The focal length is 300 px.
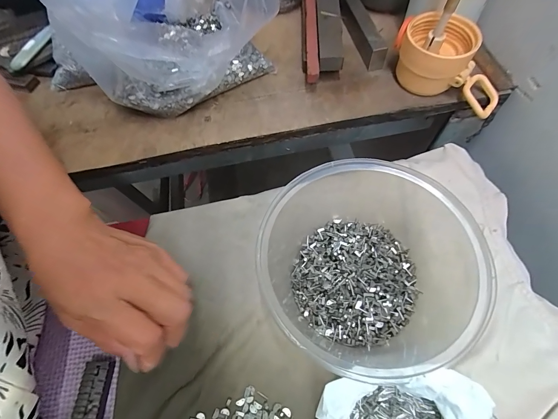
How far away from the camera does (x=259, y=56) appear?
32.0cm

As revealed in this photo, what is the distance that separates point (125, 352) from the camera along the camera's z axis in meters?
0.193

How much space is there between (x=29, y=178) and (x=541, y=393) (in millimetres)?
399

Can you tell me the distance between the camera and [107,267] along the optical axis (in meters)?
0.189

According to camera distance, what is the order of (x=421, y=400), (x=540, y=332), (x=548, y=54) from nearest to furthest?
(x=421, y=400) → (x=540, y=332) → (x=548, y=54)

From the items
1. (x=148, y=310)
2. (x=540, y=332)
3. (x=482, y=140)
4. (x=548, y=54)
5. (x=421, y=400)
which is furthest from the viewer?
(x=482, y=140)

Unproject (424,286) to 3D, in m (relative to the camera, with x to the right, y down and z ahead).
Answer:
(0.113, 0.059, 0.230)

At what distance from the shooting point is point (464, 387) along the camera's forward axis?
0.612 ft

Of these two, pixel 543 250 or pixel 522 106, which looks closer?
pixel 522 106

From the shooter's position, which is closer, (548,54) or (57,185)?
(57,185)

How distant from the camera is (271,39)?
35.7 cm

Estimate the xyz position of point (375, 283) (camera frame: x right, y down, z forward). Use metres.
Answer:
(0.075, 0.057, 0.231)

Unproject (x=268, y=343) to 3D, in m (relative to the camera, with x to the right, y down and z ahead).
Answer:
(-0.008, 0.103, 0.229)

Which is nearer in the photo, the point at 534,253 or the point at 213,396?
the point at 213,396

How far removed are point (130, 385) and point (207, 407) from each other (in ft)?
0.201

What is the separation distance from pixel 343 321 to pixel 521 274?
161 mm

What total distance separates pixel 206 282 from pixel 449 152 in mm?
265

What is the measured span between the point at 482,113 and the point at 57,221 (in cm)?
37.6

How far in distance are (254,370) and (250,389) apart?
0.041 ft

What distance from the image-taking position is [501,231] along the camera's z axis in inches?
10.61

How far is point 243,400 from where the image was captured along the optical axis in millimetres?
212

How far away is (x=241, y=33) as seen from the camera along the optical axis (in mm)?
276

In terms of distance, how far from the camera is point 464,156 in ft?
0.991
